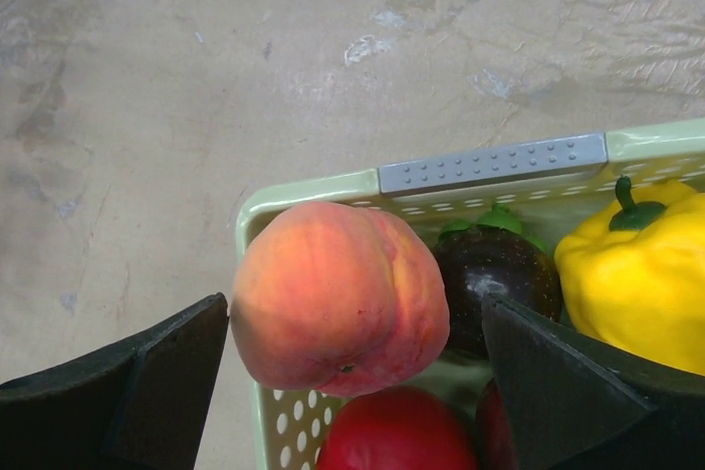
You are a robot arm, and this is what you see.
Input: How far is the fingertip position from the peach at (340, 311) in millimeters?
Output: 19 mm.
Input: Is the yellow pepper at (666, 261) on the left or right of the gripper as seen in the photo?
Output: Right.
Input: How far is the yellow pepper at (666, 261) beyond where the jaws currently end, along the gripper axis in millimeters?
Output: 14 mm.
